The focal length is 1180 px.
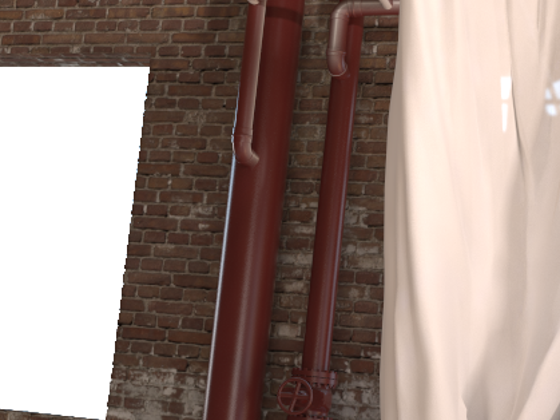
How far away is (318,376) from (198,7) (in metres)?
1.99

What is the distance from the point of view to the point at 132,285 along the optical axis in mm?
5652

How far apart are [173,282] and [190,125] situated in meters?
0.77

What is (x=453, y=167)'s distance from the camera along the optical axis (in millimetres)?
1631

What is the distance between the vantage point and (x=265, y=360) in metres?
5.17

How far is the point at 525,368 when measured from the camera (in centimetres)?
156

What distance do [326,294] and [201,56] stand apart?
1.44 metres

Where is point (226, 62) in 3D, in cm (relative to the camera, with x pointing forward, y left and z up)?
(573, 26, 71)

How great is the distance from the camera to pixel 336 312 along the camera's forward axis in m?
5.31

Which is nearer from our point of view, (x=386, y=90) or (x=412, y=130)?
(x=412, y=130)

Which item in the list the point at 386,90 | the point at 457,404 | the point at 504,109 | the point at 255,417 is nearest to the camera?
the point at 457,404

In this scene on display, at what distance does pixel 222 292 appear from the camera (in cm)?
518

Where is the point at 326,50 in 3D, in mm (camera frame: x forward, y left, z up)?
(5157, -201, 692)

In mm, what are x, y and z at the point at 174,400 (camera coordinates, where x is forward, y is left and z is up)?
(5466, 488, -889)

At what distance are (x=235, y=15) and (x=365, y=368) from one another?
183 cm

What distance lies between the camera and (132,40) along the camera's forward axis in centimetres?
592

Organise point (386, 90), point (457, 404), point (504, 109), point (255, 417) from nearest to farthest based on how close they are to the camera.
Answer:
point (457, 404)
point (504, 109)
point (255, 417)
point (386, 90)

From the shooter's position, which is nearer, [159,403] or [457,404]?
[457,404]

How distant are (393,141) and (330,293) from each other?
3424mm

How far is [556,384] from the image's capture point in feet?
5.02

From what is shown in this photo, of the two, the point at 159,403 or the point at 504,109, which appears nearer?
the point at 504,109

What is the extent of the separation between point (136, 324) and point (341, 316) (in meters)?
1.01

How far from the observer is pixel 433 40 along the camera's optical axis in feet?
5.42
